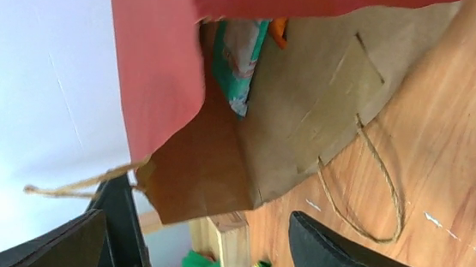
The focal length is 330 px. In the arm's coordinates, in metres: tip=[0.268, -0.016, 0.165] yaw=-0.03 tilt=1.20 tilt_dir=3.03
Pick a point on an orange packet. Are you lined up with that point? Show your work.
Orange packet: pixel (280, 32)
Spot straight below the gripper: (458, 140)
Error right in the image ≈ -0.186 m
Error up in the image ≈ -0.006 m (as if seen from straight overhead; perspective puts the point's pixel above the landing spot)
Image right, in the arm's axes = (cos(yaw), sin(yaw)) = (cos(-0.03), sin(-0.03)) = (1.000, -0.030)
Image up, in the arm's axes = (-sin(yaw), cos(yaw)) = (0.030, 1.000)
Move = error right * image right + error up * image up = -0.186 * (1.000, -0.030) + (-0.006) * (0.030, 1.000) = (-0.186, 0.000) m
New position = tip + move = (0.268, -0.016) + (-0.186, 0.000) = (0.082, -0.016) m
Distance to move = sqrt((-0.186)^2 + 0.000^2) = 0.186 m
Lined up (within 0.02 m)? 0.186 >= 0.02, so no
